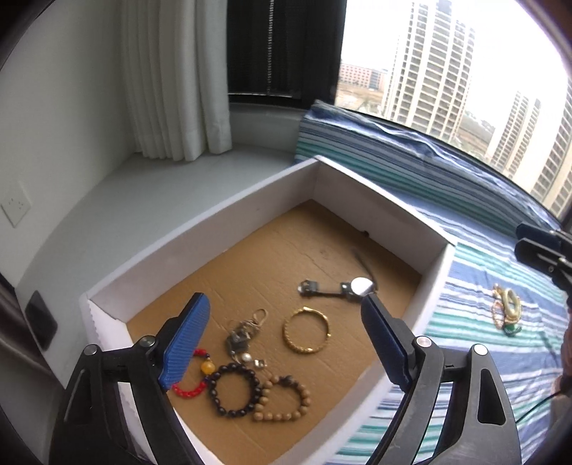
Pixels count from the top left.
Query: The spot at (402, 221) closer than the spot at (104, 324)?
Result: No.
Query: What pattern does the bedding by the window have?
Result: Striped
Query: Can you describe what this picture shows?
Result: A gripper with blue-padded fingers is over an open box of bracelets and other small accessories, next to a bed and a window overlooking tall buildings.
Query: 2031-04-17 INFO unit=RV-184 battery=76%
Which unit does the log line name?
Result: The log line names unit RV-184.
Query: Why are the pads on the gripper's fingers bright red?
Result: They're blue, not red.
